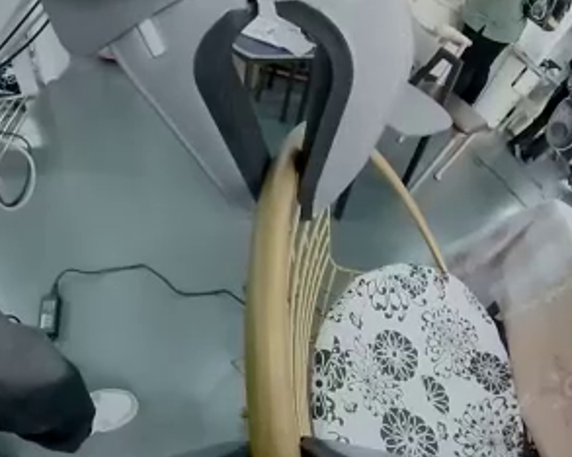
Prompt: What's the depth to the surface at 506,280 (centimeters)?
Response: 52.2 cm

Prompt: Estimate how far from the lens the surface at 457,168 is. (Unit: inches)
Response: 74.0 in

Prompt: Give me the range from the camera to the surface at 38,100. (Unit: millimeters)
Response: 1248 mm

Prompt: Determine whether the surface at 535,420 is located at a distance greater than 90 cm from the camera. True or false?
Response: false

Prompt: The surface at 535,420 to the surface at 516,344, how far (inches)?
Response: 6.0 in

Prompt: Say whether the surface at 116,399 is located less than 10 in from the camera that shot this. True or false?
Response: false

